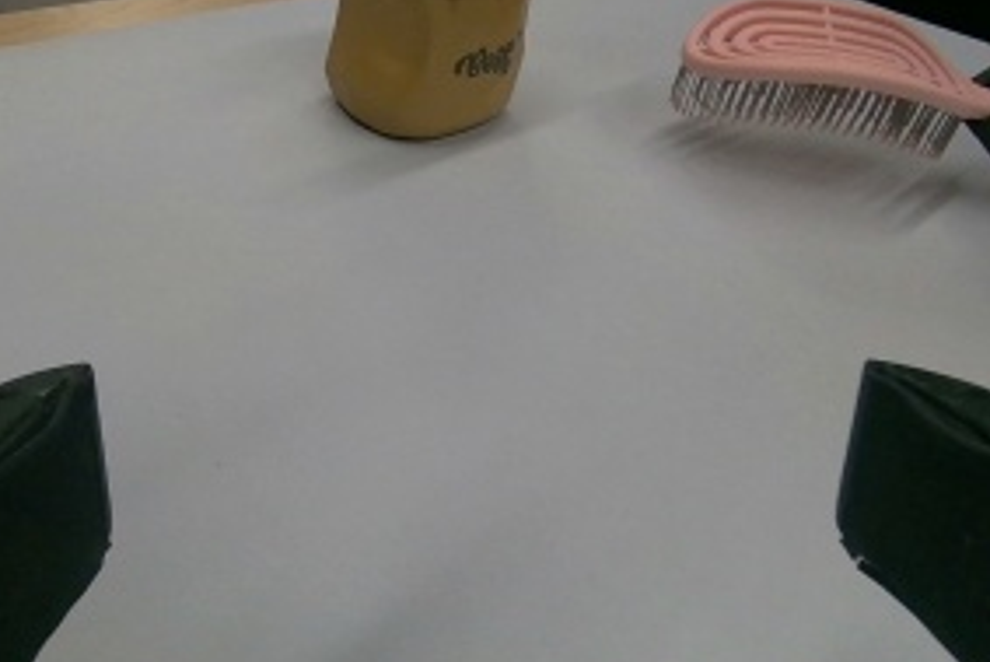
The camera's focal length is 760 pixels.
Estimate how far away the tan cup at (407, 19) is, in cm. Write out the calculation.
Physical size ≈ 7.5 cm
Edge pixels: (339, 7), (522, 40)
Size in pixels = √((522 − 339)² + (40 − 7)²) = 186 px
Distance from the camera = focal length × physical size / size in pixels = 760 × 7.5 / 186 = 30.6 cm
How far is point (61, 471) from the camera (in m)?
0.078
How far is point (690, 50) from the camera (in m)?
0.323
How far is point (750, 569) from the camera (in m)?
0.178
